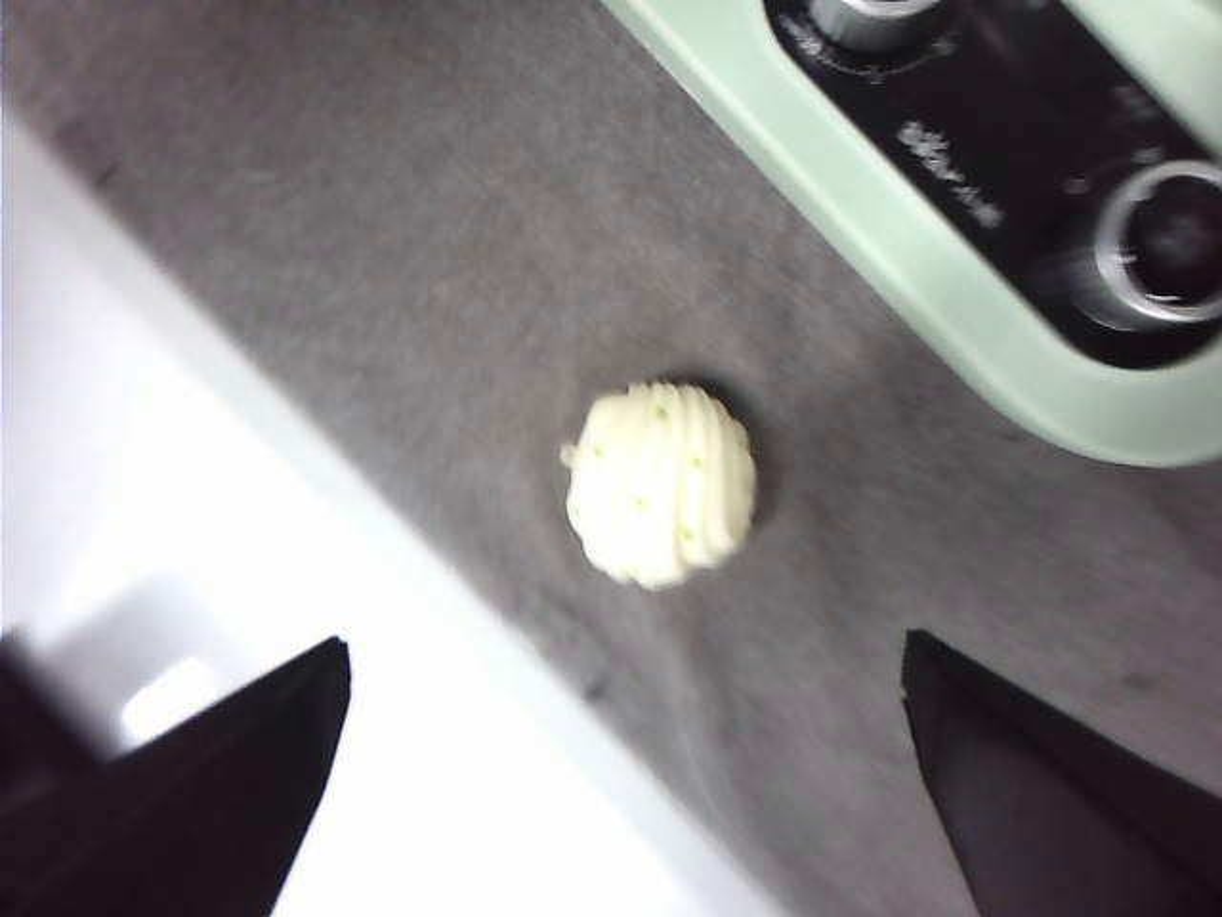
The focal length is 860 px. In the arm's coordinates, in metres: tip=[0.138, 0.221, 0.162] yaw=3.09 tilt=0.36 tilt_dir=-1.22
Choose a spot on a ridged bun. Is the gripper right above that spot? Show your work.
Ridged bun: pixel (659, 482)
Spot straight below the gripper: (686, 547)
Gap right in the image: about -0.008 m
Gap up in the image: about 0.018 m
Image right, in the arm's axes = (cos(yaw), sin(yaw)) = (cos(3.09), sin(3.09)) = (-0.999, 0.052)
Image up, in the arm's axes = (-sin(yaw), cos(yaw)) = (-0.052, -0.999)
Move = gap right * image right + gap up * image up = -0.008 * (-0.999, 0.052) + 0.018 * (-0.052, -0.999) = (0.007, -0.018) m
New position = tip + move = (0.138, 0.221) + (0.007, -0.018) = (0.145, 0.203) m
Distance to move = sqrt(0.007^2 + (-0.018)^2) = 0.019 m
Lined up (within 0.02 m)? 0.019 < 0.02, so yes
